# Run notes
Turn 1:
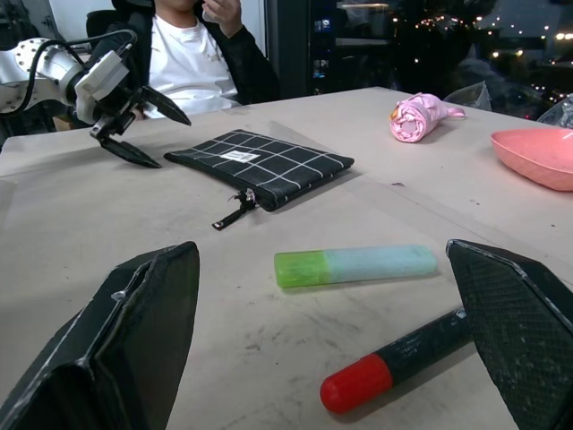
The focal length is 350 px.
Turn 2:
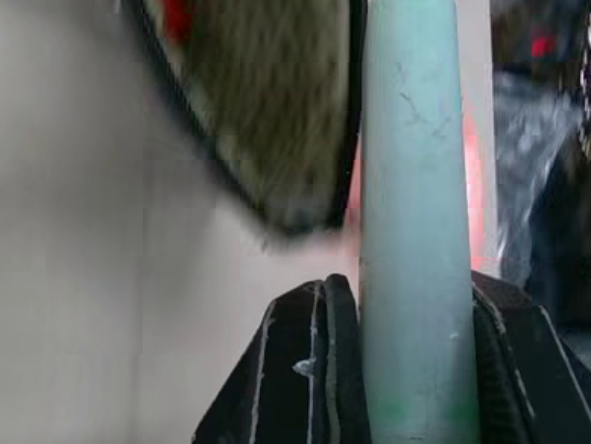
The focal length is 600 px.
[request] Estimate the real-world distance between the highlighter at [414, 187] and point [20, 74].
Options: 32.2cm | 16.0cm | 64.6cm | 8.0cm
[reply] 16.0cm
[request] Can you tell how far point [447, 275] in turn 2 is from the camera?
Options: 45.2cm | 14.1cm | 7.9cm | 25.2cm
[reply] 7.9cm
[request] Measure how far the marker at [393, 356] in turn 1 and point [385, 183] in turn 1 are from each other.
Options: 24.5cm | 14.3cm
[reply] 24.5cm
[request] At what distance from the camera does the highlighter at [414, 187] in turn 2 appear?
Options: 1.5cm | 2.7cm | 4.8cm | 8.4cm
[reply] 8.4cm
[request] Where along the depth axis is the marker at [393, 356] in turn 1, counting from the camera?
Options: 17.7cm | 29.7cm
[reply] 17.7cm
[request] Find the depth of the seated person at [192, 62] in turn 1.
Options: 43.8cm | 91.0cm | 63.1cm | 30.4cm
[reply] 91.0cm
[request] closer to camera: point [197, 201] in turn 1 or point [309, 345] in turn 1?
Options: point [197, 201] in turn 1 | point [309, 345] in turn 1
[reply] point [309, 345] in turn 1
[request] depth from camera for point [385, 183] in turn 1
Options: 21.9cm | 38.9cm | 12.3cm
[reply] 38.9cm
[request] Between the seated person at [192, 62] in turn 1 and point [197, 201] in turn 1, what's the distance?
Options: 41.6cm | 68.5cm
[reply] 68.5cm
